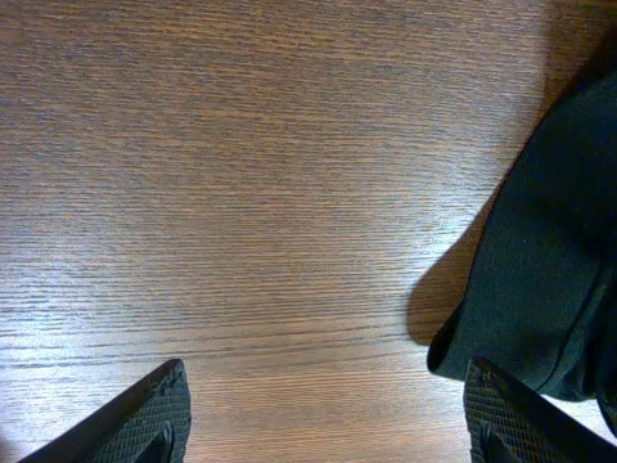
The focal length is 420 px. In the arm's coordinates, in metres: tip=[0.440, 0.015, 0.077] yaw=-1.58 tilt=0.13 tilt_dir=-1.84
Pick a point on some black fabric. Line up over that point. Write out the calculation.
Black fabric: at (595, 309)
Going straight down, the gripper lands at: (301, 217)
Offset right in the picture ≈ 0.148 m
Offset up in the picture ≈ -0.057 m
Picture right, in the arm's axes = (cos(yaw), sin(yaw)) = (cos(-1.58), sin(-1.58)) = (-0.009, -1.000)
Picture up, in the arm's axes = (-sin(yaw), cos(yaw)) = (1.000, -0.009)
Move = offset right · picture right + offset up · picture up = 0.148 · (-0.009, -1.000) + (-0.057) · (1.000, -0.009) = (-0.058, -0.147) m
Target = tip + move = (0.440, 0.015) + (-0.058, -0.147) = (0.382, -0.132) m
Distance to move = √((-0.058)² + (-0.147)²) = 0.158 m
Already lined up (within 0.02 m)? 0.158 ≥ 0.02, so no
